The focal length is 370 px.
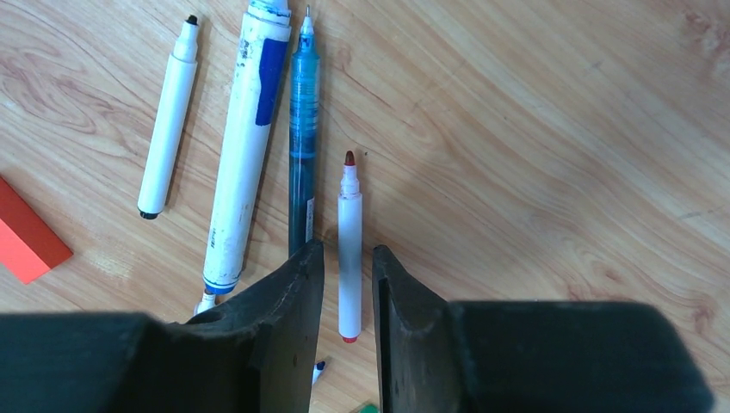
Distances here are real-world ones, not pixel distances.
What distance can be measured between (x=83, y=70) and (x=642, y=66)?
193 mm

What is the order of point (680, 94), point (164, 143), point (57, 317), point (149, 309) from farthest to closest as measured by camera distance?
point (149, 309)
point (164, 143)
point (680, 94)
point (57, 317)

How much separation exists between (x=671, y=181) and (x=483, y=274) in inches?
2.71

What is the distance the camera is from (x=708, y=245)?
0.126 m

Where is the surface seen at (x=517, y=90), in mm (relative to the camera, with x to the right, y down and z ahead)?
(49, -36, 116)

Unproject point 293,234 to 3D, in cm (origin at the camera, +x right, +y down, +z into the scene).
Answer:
(-2.6, 1.2, 14.4)

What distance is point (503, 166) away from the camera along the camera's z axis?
0.127 m

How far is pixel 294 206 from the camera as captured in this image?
5.41 inches

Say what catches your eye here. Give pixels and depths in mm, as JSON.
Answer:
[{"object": "wooden bench", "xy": [534, 129], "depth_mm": 120}]

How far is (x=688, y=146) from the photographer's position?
11.4 cm

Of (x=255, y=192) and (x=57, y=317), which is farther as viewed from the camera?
(x=255, y=192)

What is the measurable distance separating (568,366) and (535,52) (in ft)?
0.346

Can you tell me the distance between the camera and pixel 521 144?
0.403 ft

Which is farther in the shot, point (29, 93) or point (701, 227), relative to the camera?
point (29, 93)

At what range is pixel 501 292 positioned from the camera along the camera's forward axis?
0.489 feet

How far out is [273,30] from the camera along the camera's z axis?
11.0 cm

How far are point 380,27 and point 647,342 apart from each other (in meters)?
0.109

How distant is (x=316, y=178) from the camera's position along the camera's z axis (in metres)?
0.142
